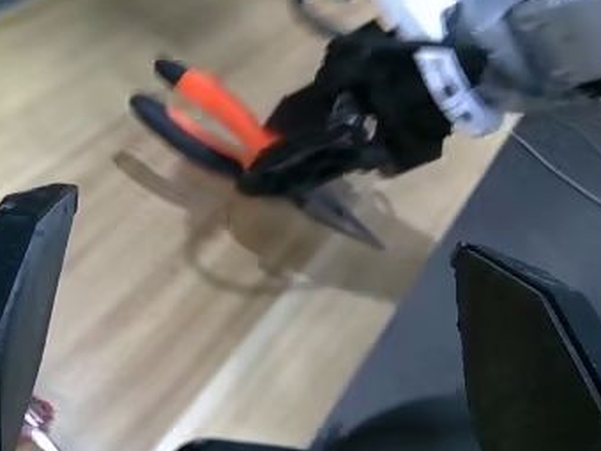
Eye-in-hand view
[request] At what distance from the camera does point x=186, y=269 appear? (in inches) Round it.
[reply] about 13 inches
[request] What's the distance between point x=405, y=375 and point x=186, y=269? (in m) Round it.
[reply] about 0.78 metres
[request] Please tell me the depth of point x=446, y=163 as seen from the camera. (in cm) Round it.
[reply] about 45 centimetres
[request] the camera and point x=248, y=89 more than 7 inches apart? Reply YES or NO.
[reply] YES
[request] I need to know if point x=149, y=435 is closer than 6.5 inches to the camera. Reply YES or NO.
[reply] NO
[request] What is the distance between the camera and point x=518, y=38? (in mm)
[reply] about 289 millimetres
